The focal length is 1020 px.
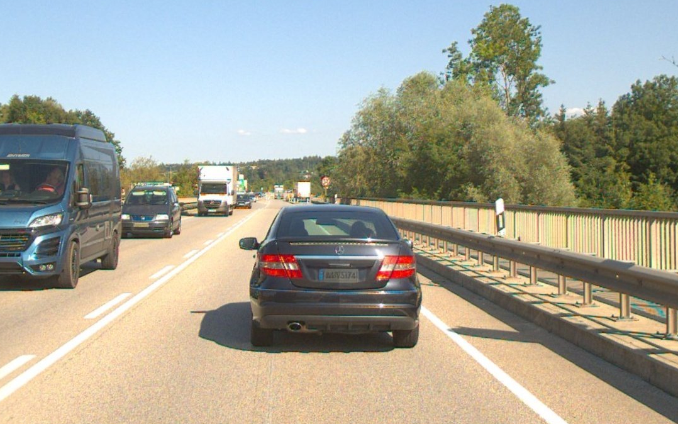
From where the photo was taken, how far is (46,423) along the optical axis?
673 cm

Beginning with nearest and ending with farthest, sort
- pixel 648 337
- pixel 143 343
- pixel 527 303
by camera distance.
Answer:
pixel 648 337 < pixel 143 343 < pixel 527 303

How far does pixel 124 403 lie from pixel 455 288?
9.80m

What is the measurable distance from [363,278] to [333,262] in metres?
0.47

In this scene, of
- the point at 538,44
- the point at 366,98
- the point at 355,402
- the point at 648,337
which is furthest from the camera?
the point at 538,44

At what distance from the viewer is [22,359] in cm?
922

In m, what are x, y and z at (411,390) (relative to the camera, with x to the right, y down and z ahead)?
(0.56, 1.33, 7.97)

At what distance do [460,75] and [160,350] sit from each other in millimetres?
69445

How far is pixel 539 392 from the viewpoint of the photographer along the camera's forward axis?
7.94 m

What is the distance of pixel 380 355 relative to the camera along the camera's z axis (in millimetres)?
9710

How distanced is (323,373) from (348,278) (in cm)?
89

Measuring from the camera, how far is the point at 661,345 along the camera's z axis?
29.9 feet

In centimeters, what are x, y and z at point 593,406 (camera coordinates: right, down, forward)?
(183, 134, 743)

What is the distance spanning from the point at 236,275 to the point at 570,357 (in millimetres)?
10113

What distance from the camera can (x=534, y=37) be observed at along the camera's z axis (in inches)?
3113

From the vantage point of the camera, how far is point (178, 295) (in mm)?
15091

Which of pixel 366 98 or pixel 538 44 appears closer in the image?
pixel 366 98

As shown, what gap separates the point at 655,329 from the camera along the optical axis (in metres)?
10.0

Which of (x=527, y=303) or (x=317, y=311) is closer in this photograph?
(x=317, y=311)

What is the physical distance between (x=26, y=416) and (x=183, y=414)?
1.08 meters

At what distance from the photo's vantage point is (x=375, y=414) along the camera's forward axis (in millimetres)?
7061

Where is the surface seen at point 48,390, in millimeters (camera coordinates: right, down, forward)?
(-2257, 1323, 7855)

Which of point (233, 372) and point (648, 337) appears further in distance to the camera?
point (648, 337)
